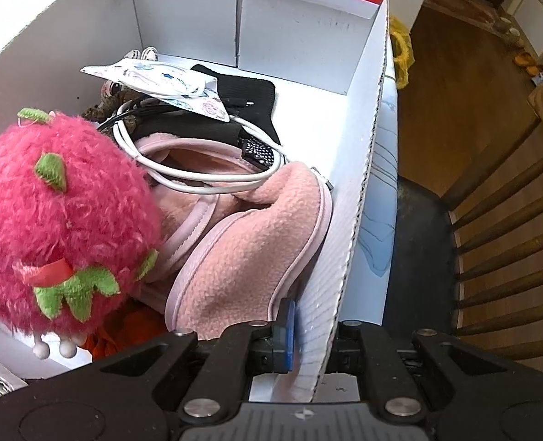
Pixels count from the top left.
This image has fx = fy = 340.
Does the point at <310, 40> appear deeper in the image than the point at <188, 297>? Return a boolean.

true

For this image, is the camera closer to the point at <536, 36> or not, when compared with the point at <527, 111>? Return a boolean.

false

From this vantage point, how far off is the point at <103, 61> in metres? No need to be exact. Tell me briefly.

Around 0.23 metres.

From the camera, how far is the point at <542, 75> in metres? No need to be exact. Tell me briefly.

Close to 1.57 metres.

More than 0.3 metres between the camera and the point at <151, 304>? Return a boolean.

false

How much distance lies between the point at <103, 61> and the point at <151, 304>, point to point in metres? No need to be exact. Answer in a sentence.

I get 0.20 metres.

